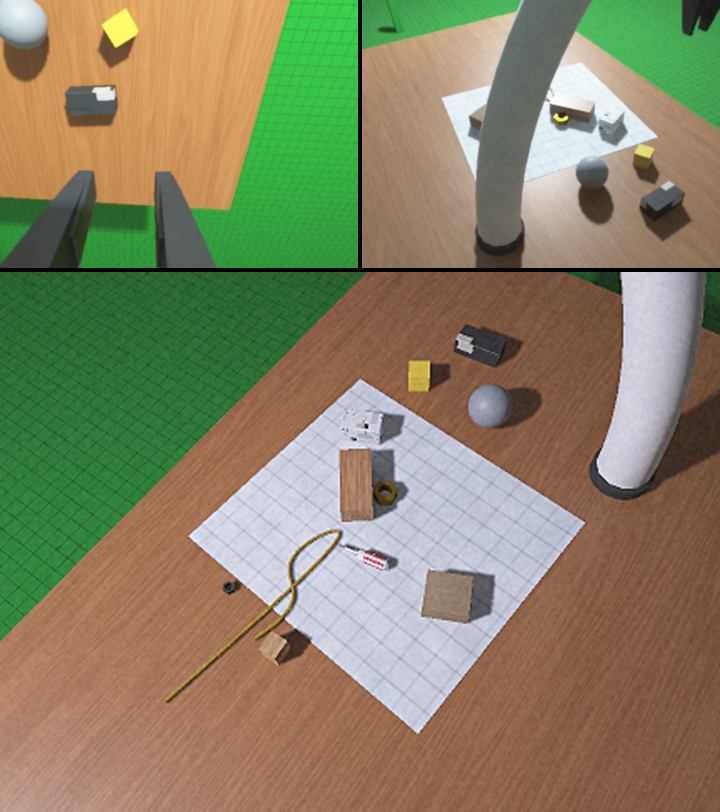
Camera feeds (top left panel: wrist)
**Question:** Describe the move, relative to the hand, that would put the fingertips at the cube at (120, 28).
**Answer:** left: 0.027m, up: 0.031m, forward: 0.271m

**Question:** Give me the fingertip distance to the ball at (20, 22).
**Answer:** 0.290m

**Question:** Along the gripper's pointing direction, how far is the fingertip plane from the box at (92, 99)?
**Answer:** 0.277m

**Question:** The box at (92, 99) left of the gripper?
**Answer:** yes

